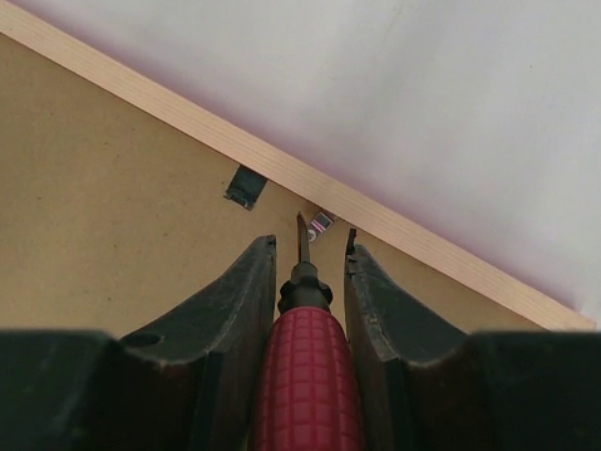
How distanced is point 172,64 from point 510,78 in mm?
162

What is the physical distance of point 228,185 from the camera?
0.227 m

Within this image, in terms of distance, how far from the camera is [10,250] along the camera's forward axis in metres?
0.232

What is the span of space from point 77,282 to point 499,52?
0.228 m

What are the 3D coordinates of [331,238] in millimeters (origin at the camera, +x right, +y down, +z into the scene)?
(15, 6, 228)

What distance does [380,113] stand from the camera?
231mm

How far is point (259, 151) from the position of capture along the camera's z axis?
0.224 metres

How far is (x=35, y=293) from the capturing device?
233 millimetres

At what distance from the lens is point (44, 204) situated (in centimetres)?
23.0

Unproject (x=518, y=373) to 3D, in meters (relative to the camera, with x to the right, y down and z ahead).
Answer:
(0.015, 0.010, 0.033)

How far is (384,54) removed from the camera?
0.229 m

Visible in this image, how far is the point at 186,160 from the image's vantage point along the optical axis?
22.7 cm

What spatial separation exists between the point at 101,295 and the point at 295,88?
13.3 centimetres

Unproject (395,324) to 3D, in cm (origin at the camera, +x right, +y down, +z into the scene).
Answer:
(1.7, 1.7, 8.6)

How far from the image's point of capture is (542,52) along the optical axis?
228 mm

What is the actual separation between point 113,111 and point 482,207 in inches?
7.06

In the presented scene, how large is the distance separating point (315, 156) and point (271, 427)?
158mm

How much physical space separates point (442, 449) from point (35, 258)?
0.746 ft
